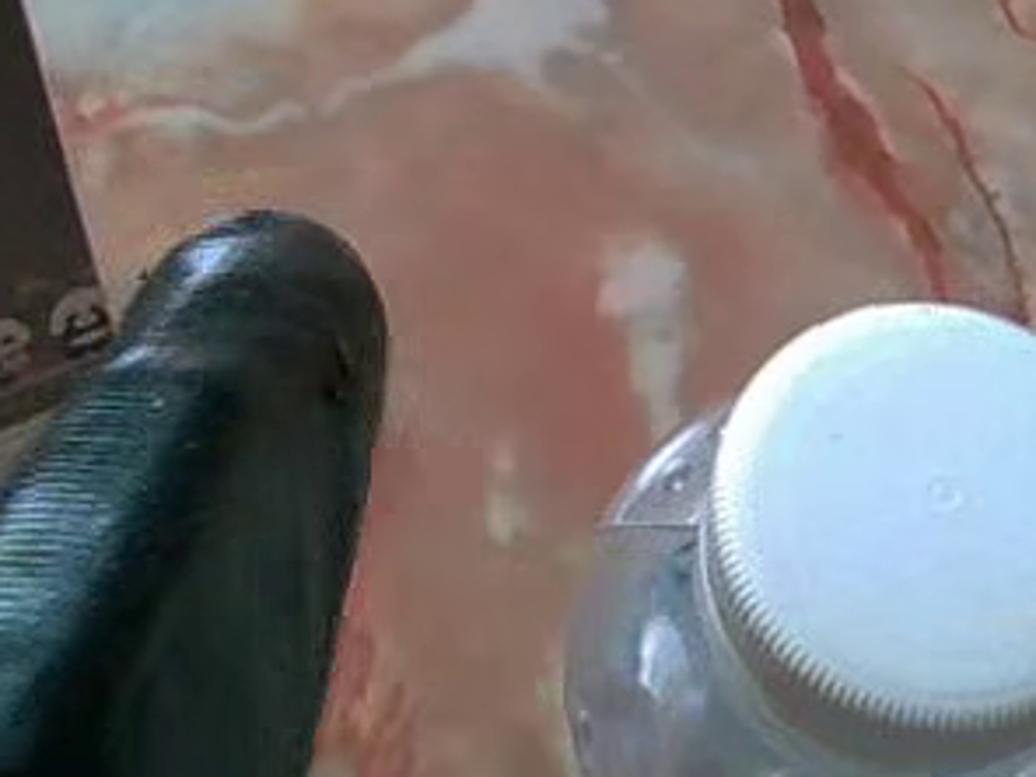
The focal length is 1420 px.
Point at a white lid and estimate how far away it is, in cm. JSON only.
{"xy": [929, 523], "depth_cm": 8.6}
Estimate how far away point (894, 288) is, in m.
0.24
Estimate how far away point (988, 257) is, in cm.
24.7
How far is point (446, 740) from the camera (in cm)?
20.7
